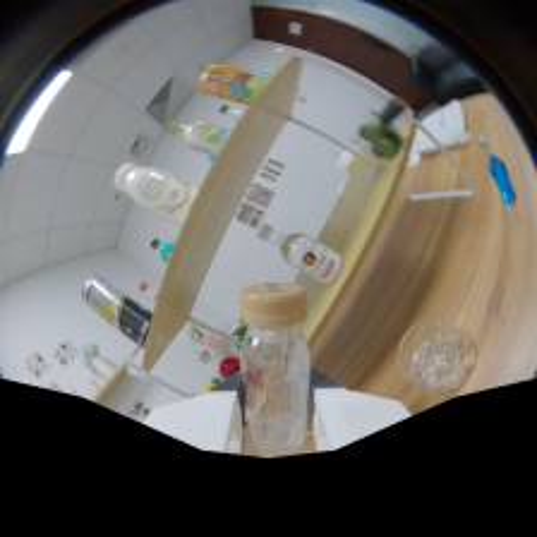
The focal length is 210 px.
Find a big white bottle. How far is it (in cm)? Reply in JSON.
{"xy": [154, 188], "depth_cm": 20.4}
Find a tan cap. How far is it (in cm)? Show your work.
Location: (264, 305)
Edges: (240, 305), (305, 305)
Size in the image = 305 - 240 = 65 px
Real size ~ 2.9 cm
Depth = focal length * real size / size in the image = 210 * 2.9 / 65 = 9.4 cm
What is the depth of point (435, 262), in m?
0.26
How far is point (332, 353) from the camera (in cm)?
43.4
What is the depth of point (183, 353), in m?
1.31
